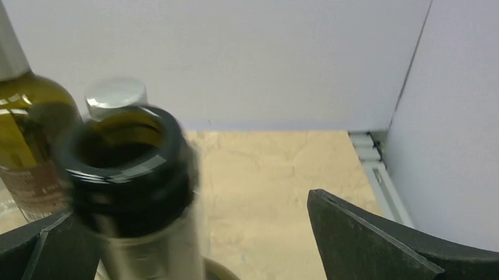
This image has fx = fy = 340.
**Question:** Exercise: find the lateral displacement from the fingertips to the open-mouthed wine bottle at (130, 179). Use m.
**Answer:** Left 0.012 m

